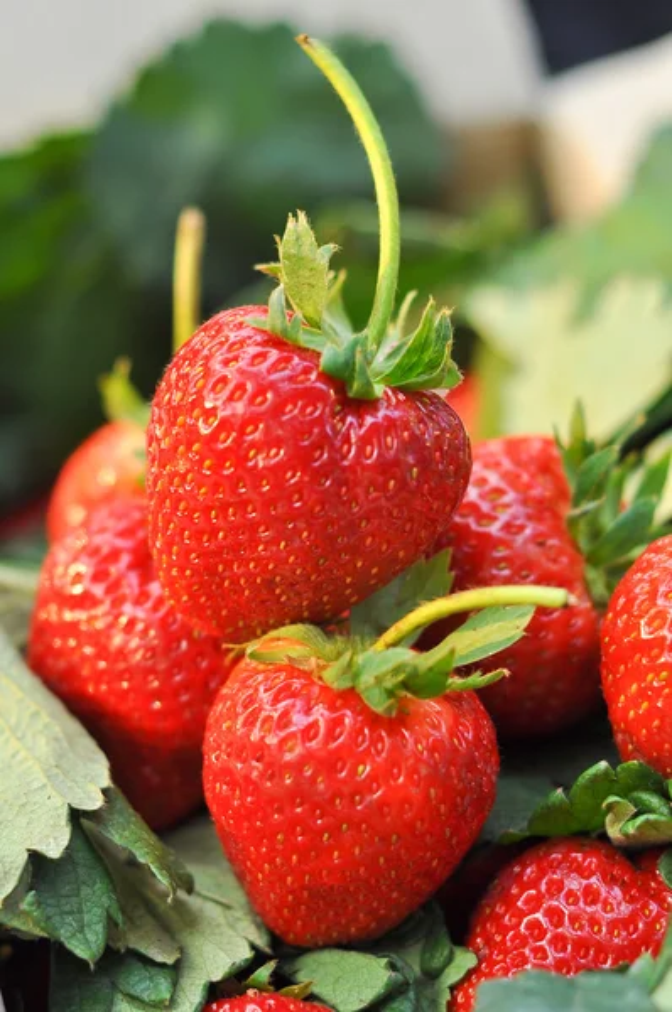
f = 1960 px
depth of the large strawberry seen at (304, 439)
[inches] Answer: Approx. 8.9 inches
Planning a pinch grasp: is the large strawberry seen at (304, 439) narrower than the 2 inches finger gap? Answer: Yes
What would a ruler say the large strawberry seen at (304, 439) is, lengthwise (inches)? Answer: Approx. 2.6 inches
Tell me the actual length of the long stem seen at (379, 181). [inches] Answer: Approx. 1.4 inches
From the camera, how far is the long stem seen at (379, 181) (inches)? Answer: Approx. 9.1 inches
